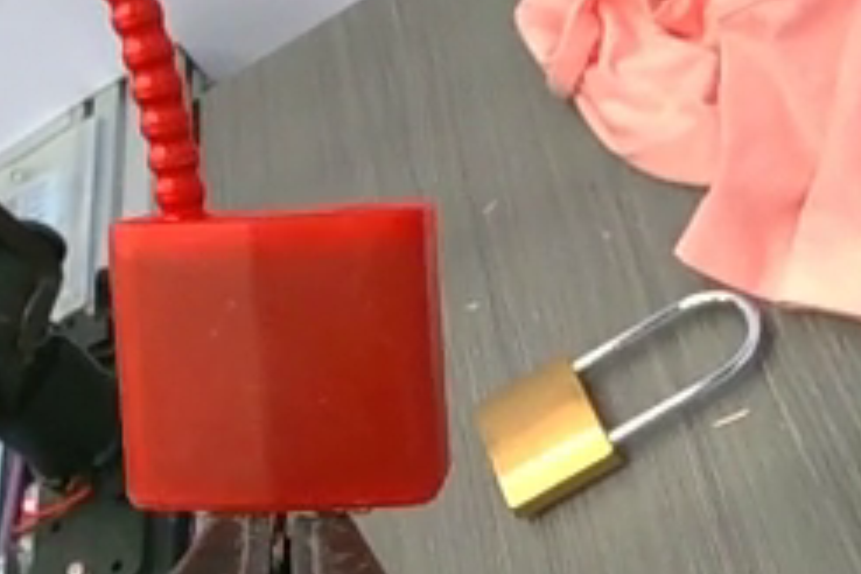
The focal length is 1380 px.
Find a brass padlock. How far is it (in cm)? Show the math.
Position in the image: (547, 439)
Opposite edges: (494, 465), (761, 317)
Size in pixels = sqrt((761 - 494)**2 + (465 - 317)**2) = 305 px
True size ~ 11.3 cm
Distance from the camera = focal length * true size / size in pixels = 1380 * 11.3 / 305 = 51.1 cm
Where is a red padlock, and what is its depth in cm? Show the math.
Position in the image: (274, 334)
Opposite edges: (120, 370), (438, 353)
Size in pixels = sqrt((438 - 120)**2 + (370 - 353)**2) = 318 px
True size ~ 3.2 cm
Distance from the camera = focal length * true size / size in pixels = 1380 * 3.2 / 318 = 13.9 cm
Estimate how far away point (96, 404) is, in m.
0.667
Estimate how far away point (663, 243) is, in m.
0.563
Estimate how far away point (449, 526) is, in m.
0.545
